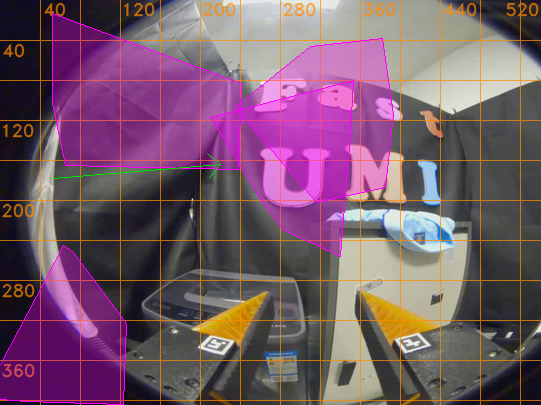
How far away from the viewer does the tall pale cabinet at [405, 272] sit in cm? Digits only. 29.0
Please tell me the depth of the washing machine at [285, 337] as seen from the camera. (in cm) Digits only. 30.0
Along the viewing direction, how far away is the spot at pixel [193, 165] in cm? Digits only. 79.6
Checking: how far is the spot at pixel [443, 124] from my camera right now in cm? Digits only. 91.3
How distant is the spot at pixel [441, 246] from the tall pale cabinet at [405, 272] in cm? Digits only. 9.5
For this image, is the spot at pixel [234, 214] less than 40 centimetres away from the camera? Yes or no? no
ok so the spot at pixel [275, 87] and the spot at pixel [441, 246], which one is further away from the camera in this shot spot at pixel [275, 87]
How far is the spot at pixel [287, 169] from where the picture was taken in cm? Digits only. 86.0
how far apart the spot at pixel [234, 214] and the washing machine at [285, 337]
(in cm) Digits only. 62.7
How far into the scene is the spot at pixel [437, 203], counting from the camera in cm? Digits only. 78.7
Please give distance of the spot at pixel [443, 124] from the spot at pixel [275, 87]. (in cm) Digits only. 122.5
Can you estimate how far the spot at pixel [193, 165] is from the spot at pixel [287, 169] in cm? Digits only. 41.8
